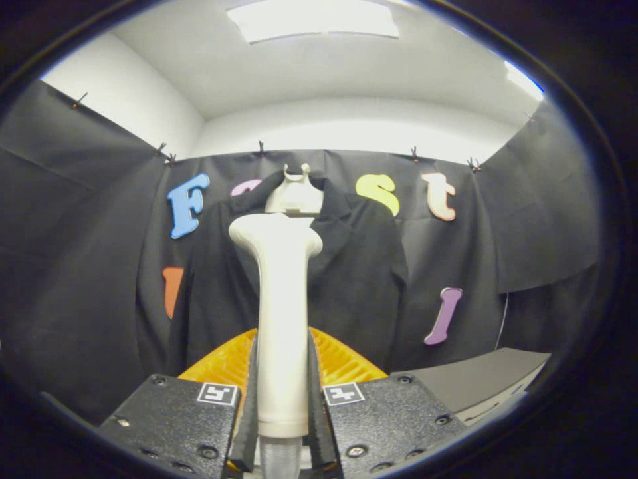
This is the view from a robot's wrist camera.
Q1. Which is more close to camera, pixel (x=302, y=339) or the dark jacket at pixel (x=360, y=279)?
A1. pixel (x=302, y=339)

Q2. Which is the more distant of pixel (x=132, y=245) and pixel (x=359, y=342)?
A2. pixel (x=132, y=245)

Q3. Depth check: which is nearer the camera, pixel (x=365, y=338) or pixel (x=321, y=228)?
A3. pixel (x=365, y=338)

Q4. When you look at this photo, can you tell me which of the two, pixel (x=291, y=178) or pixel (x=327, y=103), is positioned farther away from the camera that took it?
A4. pixel (x=327, y=103)

